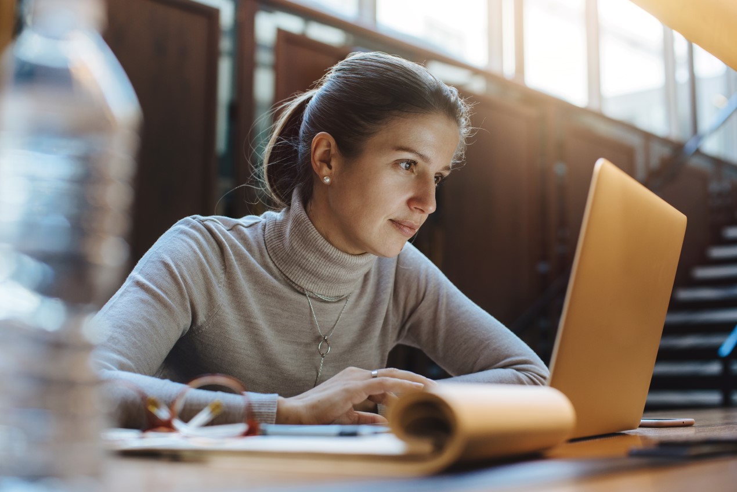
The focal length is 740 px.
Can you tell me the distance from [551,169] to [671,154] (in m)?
2.24

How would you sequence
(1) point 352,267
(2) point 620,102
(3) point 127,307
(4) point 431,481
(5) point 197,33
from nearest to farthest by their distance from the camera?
(4) point 431,481 < (3) point 127,307 < (1) point 352,267 < (5) point 197,33 < (2) point 620,102

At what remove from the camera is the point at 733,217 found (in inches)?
278

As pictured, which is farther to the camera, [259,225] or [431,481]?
[259,225]

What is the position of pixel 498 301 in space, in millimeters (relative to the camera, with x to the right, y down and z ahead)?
(907, 384, 5164)

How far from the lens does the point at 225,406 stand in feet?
3.16

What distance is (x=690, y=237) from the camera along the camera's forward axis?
670 cm

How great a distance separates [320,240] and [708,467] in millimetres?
1020

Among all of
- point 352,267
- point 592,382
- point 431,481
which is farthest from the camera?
point 352,267

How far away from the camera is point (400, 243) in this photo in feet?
5.18

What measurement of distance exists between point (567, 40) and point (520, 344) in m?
5.55

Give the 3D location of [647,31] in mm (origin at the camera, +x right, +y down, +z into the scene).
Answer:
(2843, -2184, 7547)

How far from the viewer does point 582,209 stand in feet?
18.7

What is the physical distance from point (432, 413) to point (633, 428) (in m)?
0.58

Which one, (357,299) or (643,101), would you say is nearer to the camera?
(357,299)

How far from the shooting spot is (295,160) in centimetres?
173

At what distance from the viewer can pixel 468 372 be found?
1.61 m

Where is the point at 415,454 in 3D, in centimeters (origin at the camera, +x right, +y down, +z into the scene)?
(4, 16, 57)

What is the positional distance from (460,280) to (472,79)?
1.43 m

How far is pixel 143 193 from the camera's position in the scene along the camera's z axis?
11.4ft

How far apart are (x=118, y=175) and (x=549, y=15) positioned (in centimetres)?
644

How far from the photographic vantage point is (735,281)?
239 inches
